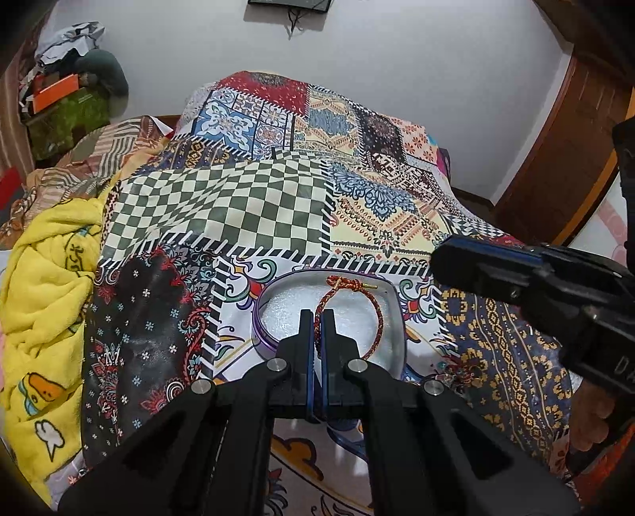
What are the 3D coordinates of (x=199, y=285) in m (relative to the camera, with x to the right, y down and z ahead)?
(-0.088, 0.022, 0.164)

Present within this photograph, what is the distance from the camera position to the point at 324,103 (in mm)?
588

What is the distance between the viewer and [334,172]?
28.1 cm

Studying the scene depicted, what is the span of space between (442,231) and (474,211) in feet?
6.318

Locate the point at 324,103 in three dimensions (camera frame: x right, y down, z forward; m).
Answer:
(0.018, -0.427, 0.588)

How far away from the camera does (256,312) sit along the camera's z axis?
0.142m

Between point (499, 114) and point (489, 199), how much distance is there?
2.961 feet

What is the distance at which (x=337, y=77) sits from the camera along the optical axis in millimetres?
1093

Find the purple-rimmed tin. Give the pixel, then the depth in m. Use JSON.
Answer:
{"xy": [258, 317], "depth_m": 0.139}

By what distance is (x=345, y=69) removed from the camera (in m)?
1.053

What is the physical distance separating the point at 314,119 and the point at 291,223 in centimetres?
45.4

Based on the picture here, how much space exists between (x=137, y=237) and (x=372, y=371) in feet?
0.779

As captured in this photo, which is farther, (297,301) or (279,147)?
(279,147)

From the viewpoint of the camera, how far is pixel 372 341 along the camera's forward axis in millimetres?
152

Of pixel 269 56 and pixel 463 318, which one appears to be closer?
pixel 463 318

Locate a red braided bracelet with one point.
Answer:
(349, 305)

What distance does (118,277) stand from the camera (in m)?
0.160

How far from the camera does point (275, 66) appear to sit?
1.007 metres

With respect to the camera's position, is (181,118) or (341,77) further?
(341,77)
